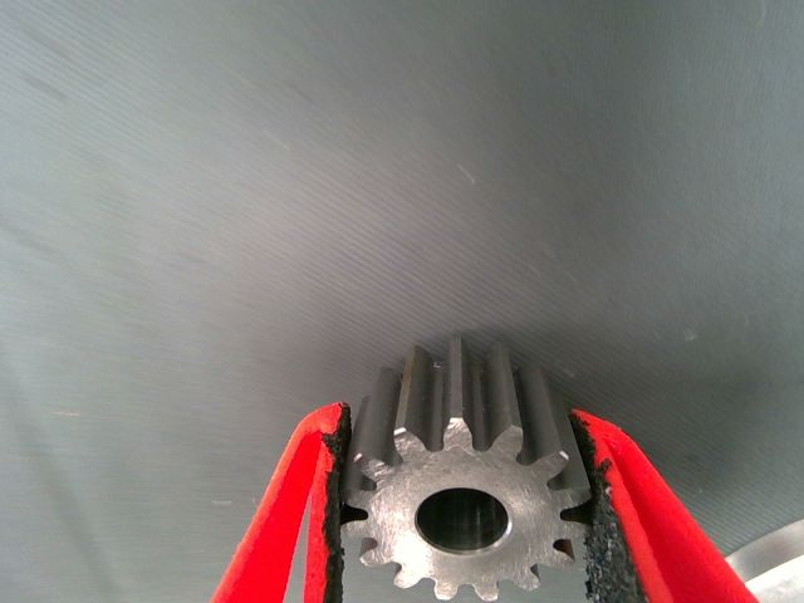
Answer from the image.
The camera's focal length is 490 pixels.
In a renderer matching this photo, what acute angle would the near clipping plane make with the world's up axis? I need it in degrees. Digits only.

65

